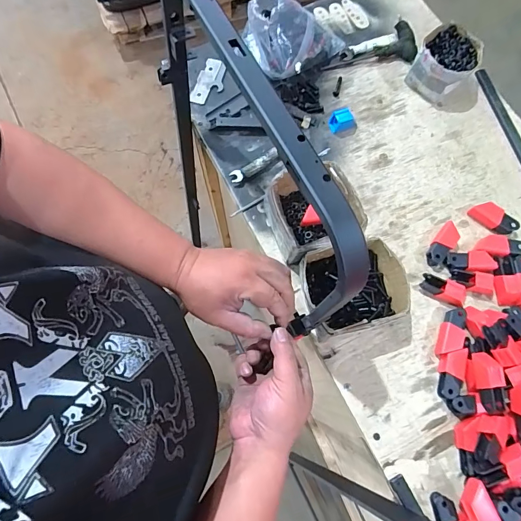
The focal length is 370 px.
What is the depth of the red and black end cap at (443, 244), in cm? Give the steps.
Edges: (456, 227), (428, 265)
Actual span ~ 8.8 cm
Span in pixels = sqrt((456 - 428)**2 + (265 - 227)**2) = 47 px
Distance = focal length * actual span / span in pixels = 370 * 8.8 / 47 = 69.3 cm
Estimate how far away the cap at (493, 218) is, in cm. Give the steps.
Edges: (473, 206), (513, 232)
Actual span ~ 9.1 cm
Span in pixels = sqrt((513 - 473)**2 + (232 - 206)**2) = 48 px
Distance = focal length * actual span / span in pixels = 370 * 9.1 / 48 = 70.1 cm
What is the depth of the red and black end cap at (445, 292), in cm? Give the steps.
Edges: (419, 283), (465, 299)
Actual span ~ 8.7 cm
Span in pixels = sqrt((465 - 419)**2 + (299 - 283)**2) = 49 px
Distance = focal length * actual span / span in pixels = 370 * 8.7 / 49 = 65.7 cm
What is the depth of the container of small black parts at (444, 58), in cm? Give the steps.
Edges: (467, 31), (419, 94)
Actual span ~ 16.8 cm
Span in pixels = sqrt((467 - 419)**2 + (94 - 31)**2) = 79 px
Distance = focal length * actual span / span in pixels = 370 * 16.8 / 79 = 78.7 cm
